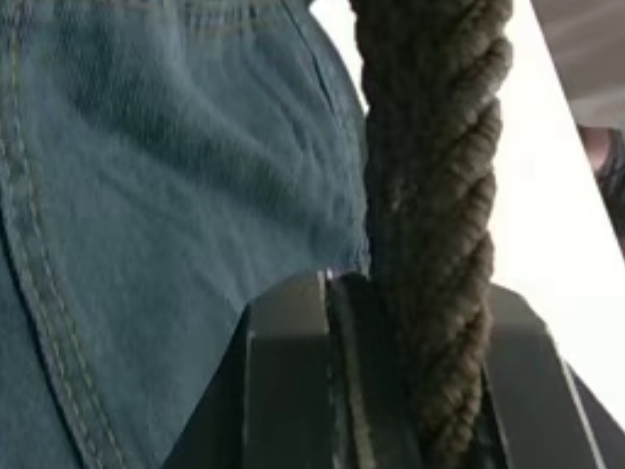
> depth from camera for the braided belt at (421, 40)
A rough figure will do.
7 cm.
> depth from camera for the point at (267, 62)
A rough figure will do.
30 cm.
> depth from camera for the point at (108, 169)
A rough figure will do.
24 cm.
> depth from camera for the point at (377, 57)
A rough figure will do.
7 cm.
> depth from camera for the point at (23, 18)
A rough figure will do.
22 cm.
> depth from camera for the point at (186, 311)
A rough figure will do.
24 cm.
